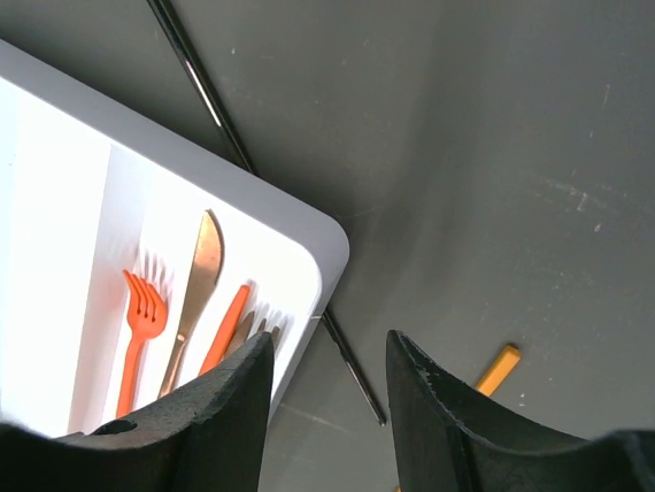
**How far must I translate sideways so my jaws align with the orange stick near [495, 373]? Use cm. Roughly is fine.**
7 centimeters to the right or so.

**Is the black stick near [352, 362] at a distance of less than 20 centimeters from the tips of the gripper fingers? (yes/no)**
Yes

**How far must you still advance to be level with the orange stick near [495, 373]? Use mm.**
About 17 millimeters along the axis.

